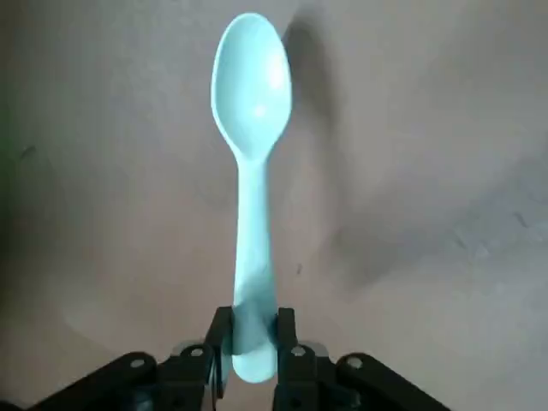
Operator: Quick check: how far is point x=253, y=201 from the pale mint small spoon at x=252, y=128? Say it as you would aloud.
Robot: Three centimetres
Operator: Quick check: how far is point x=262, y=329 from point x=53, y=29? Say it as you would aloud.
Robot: Nineteen centimetres
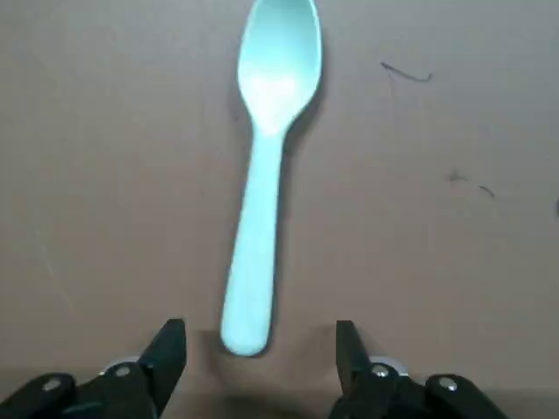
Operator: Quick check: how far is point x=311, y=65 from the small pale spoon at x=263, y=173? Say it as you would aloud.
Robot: Five centimetres
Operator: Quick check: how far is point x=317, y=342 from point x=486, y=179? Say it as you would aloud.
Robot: Ten centimetres
